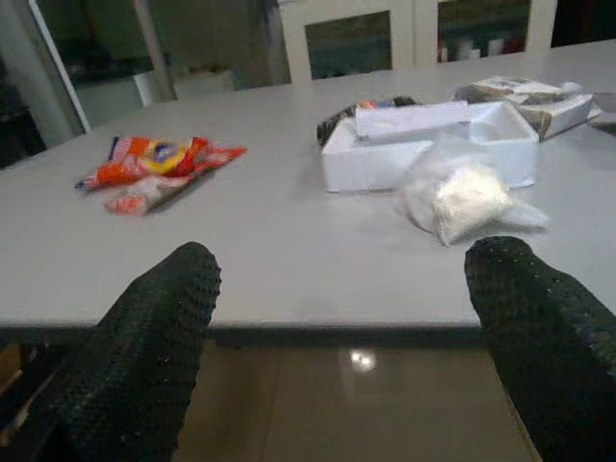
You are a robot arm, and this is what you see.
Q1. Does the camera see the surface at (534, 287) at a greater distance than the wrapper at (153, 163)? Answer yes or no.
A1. no

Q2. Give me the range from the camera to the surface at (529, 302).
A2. Close to 7.4 cm.

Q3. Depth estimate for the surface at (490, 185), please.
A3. Somewhere near 21.8 cm.

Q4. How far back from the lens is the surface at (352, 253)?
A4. Its depth is about 23.6 cm.

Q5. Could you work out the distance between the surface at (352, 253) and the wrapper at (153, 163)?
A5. approx 25.8 cm

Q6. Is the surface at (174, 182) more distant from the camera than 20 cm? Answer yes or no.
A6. yes

